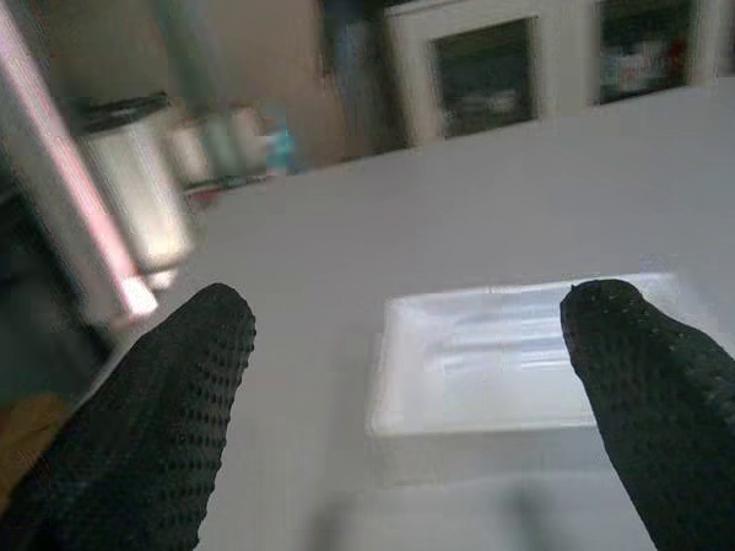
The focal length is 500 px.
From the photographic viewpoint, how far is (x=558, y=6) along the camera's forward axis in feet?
3.300

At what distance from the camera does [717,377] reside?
0.064 meters

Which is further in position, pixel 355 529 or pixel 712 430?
pixel 355 529

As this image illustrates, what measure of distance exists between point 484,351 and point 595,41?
103.5cm

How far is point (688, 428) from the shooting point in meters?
0.065

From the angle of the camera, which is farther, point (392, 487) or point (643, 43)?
point (643, 43)

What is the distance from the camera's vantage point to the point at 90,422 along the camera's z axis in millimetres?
61

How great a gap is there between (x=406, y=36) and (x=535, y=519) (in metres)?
1.015

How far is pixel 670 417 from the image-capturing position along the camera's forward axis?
0.069 metres

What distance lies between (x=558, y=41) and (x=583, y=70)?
8.6 centimetres

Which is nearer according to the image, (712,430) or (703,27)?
(712,430)

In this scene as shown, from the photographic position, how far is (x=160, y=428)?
64 mm

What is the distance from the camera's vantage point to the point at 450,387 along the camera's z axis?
248mm

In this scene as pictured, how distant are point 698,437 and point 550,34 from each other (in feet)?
3.763

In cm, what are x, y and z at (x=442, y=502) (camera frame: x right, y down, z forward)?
(3.0, 9.2, 20.4)

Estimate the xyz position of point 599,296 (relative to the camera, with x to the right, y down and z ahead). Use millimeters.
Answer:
(42, 4, 90)

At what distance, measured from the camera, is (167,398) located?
66 millimetres
